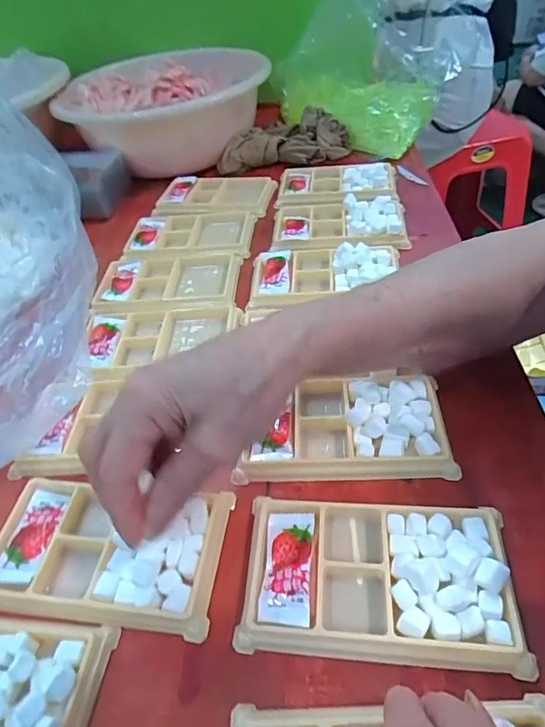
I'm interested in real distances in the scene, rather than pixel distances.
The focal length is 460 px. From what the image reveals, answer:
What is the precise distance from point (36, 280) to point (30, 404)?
0.145 meters

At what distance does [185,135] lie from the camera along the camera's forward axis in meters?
0.550

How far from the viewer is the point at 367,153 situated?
59.1cm

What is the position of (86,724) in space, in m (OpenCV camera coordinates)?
(-0.085, 0.166, 0.212)

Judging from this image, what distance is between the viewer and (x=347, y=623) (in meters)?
0.237

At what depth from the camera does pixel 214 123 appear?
0.556 m

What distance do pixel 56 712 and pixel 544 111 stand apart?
6.070ft

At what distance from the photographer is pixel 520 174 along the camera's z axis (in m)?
1.186

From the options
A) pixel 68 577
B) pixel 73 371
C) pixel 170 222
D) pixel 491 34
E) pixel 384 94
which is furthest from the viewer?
pixel 491 34

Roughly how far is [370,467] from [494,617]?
3.83 inches

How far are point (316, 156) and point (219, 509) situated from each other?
1.587ft

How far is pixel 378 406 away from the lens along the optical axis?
31.0 centimetres

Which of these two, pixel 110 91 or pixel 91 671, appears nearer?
pixel 91 671

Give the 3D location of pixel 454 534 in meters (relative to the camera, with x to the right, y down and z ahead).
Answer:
(0.098, 0.092, 0.248)

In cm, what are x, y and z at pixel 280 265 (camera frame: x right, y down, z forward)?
(0.8, -9.2, 43.3)

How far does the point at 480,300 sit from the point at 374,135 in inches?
16.23

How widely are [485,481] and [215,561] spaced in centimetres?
16.5

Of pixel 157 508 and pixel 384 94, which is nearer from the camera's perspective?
pixel 157 508

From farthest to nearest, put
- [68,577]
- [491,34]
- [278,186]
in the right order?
[491,34] > [278,186] > [68,577]

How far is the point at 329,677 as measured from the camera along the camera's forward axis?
218 millimetres

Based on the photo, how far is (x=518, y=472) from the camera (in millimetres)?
279

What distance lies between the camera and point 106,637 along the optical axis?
0.765ft

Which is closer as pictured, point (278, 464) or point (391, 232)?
point (278, 464)
